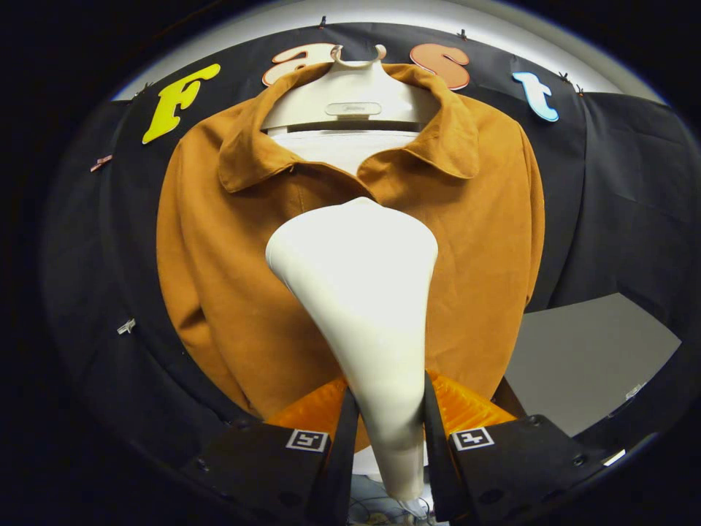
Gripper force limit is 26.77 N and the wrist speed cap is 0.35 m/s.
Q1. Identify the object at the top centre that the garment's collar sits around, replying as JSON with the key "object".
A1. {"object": "hanger"}

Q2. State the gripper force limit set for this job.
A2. The gripper force limit is 26.77 N.

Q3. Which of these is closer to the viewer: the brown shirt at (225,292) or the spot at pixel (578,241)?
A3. The brown shirt at (225,292)

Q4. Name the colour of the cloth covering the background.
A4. Black

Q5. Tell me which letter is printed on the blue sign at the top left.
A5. The blue letter is at the top right, not the top left, and it is a "t".

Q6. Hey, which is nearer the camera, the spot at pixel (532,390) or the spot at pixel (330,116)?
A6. The spot at pixel (330,116)

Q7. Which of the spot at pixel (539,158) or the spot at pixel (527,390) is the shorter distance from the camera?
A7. The spot at pixel (527,390)

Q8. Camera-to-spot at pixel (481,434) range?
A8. 5.3 centimetres

